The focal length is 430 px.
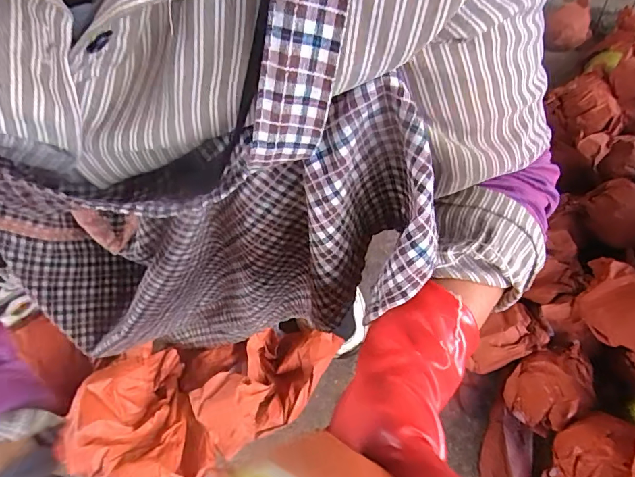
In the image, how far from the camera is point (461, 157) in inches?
9.53

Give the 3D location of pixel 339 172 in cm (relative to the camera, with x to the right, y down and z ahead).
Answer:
(1.2, -3.5, 22.9)

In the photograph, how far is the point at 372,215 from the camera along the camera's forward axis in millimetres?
297

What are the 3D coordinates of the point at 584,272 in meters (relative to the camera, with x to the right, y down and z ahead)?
(0.370, 0.047, 0.562)

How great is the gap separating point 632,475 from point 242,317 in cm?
43.1

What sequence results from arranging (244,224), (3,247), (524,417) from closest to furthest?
(244,224)
(3,247)
(524,417)

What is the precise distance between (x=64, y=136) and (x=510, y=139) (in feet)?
0.780

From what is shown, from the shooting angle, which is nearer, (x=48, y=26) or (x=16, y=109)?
(x=48, y=26)

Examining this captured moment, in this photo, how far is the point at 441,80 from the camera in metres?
0.210

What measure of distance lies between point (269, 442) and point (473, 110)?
0.470 metres

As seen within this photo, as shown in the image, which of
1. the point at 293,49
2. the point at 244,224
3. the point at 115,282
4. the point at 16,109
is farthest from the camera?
the point at 115,282

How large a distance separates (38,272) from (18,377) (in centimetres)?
20.8

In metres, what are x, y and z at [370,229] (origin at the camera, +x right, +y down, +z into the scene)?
(0.039, -0.007, 0.311)

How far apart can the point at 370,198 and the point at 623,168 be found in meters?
0.585

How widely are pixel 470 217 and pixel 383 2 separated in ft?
0.497

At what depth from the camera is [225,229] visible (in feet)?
1.111

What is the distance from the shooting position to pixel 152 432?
47.0cm

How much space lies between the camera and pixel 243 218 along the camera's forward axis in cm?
29.5

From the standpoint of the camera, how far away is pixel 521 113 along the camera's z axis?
237 millimetres

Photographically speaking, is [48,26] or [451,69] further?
[451,69]

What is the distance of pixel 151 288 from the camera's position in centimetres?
35.4

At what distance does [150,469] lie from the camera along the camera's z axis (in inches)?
17.12

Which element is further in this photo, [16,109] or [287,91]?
[16,109]
